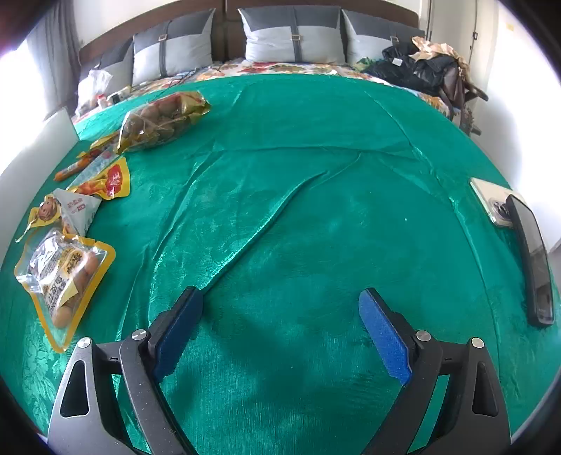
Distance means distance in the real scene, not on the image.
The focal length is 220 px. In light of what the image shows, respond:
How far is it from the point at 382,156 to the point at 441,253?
4.63 inches

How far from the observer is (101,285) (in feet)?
0.380

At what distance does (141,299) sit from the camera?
0.113 meters

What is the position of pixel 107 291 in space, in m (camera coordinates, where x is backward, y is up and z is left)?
(-0.113, -0.042, 0.120)

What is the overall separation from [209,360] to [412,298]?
0.400 ft

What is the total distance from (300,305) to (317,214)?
0.218 ft

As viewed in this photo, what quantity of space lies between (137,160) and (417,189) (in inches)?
11.98

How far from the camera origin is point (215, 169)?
0.185m

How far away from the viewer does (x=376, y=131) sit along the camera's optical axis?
9.11 inches

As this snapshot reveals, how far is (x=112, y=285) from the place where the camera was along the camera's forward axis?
0.383 feet

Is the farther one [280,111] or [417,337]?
[280,111]

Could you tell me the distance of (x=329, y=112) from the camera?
26.2 cm

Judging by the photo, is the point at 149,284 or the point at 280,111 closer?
the point at 149,284

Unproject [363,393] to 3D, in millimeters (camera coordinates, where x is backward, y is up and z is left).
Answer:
(-80, -82, -43)

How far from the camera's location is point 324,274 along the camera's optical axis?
123 millimetres

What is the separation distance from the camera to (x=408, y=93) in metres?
0.395

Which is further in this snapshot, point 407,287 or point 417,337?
point 407,287

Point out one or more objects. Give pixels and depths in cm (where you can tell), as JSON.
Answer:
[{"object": "clear pouch", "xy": [63, 273]}, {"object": "gold bag", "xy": [161, 119], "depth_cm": 20.1}]
